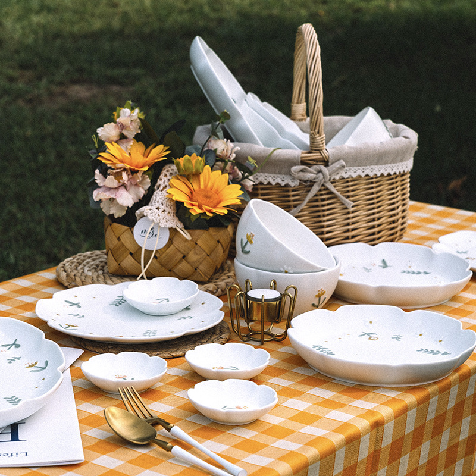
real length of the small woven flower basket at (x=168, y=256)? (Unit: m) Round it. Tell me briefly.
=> Physically, the small woven flower basket at (x=168, y=256) is about 0.2 meters in length.
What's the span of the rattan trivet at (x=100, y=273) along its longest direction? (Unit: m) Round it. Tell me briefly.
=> The object referred to as the rattan trivet at (x=100, y=273) is roughly 0.3 meters long.
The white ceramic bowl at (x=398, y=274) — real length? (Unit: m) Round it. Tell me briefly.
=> Along its longest axis, the white ceramic bowl at (x=398, y=274) measures 0.2 meters.
